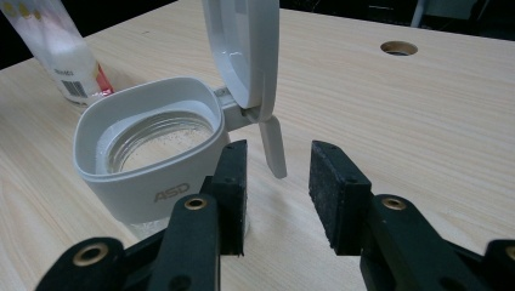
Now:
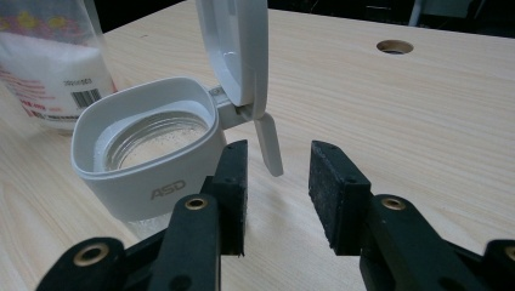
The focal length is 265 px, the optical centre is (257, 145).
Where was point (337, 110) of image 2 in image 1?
[340, 112]
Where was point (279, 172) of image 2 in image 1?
[283, 175]
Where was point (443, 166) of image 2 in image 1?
[448, 170]
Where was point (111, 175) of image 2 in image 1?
[114, 177]
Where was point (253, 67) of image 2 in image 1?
[262, 69]
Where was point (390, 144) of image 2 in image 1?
[394, 147]
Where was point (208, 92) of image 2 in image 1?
[213, 93]
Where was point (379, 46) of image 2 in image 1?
[383, 47]
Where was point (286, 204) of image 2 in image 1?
[288, 206]
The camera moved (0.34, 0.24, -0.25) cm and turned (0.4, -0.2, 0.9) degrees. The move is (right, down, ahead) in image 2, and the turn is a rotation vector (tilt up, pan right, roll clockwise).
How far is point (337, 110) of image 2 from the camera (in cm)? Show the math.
Match in image 1: (340, 112)
Lens distortion: small
Corrected for the turn = (340, 112) rotated by (-0.4, 0.2, -0.9) degrees = (340, 113)
Disparity in x = 340 - 337 = 3 px, too small to triangulate
Depth by eye ≈ 29.2 cm
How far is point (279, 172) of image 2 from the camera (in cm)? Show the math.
Match in image 1: (283, 175)
Lens distortion: small
Corrected for the turn = (283, 175) rotated by (-0.4, 0.2, -0.9) degrees = (284, 176)
Disparity in x = 284 - 279 = 5 px, too small to triangulate
Depth by eye ≈ 19.9 cm
